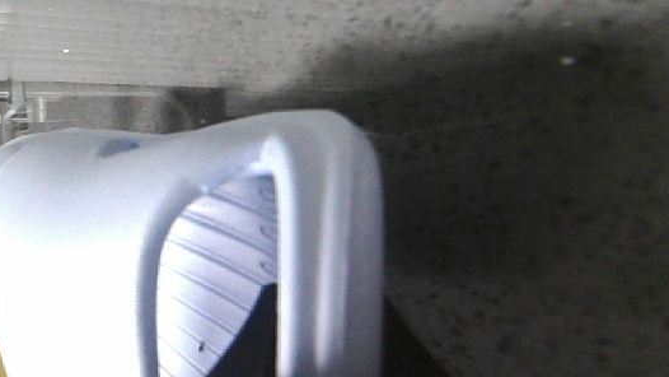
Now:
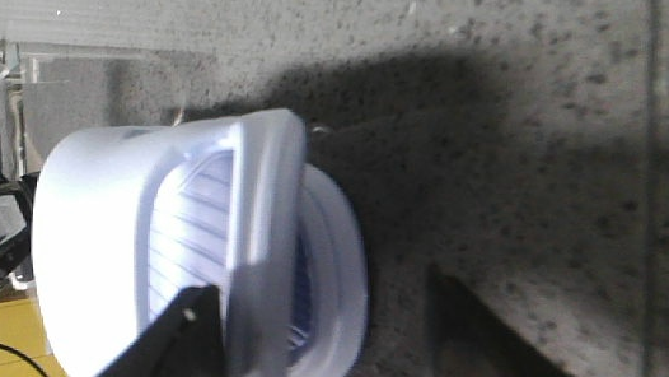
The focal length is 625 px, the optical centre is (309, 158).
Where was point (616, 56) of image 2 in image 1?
out of view
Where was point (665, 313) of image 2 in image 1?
out of view
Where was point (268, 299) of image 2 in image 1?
moved
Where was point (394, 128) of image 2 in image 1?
[480, 180]
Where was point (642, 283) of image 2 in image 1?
out of view
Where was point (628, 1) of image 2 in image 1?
out of view
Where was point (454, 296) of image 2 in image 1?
on the gripper
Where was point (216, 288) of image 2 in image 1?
moved
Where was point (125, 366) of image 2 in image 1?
on the gripper
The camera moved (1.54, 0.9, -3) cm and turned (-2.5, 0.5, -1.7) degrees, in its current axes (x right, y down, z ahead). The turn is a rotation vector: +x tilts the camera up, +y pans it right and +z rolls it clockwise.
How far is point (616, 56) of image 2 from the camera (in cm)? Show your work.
In image 1: out of view, so can't triangulate
Depth ≈ 12.4 cm
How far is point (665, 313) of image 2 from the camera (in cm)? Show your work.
In image 1: out of view, so can't triangulate
Depth ≈ 11.8 cm
